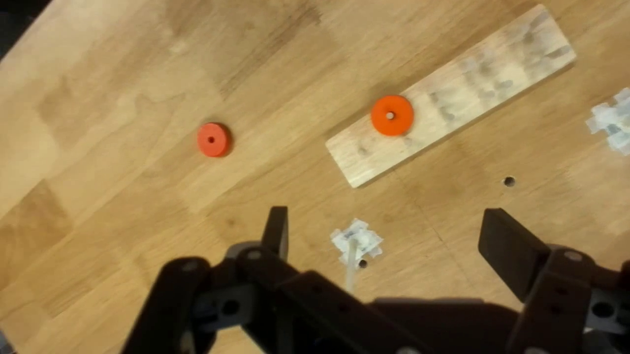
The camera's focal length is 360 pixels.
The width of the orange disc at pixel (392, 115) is four centimetres.
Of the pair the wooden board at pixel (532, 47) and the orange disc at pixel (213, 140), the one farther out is the orange disc.
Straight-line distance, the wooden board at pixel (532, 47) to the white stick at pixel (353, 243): twenty-four centimetres.
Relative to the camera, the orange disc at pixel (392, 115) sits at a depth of thirty-two centimetres.
